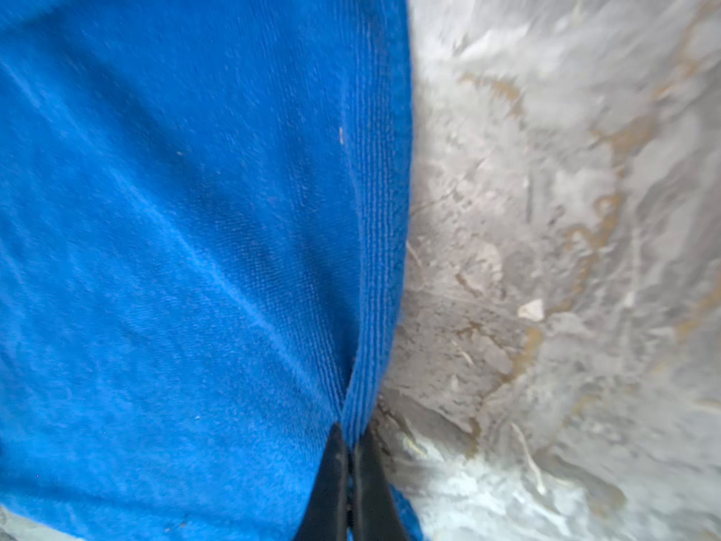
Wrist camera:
The picture puts the spot at pixel column 277, row 86 at a depth of eighty-four millimetres.
The depth of the spot at pixel column 186, row 328 is one hundred eight millimetres.
Of the spot at pixel column 597, row 80 and the spot at pixel column 50, row 233, the camera is farther from the spot at pixel column 50, row 233.
The spot at pixel column 310, row 20 lies at a distance from the spot at pixel column 186, row 328 of about one hundred millimetres.
The distance from the camera to the spot at pixel column 170, row 447 minus the distance to the spot at pixel column 310, row 20 comes out to forty-four millimetres.
From the lens, the spot at pixel column 300, row 423 is about one hundred seven millimetres away.
The actual distance between the spot at pixel column 277, row 86 and the spot at pixel column 170, row 447 is close to one hundred thirty-five millimetres.
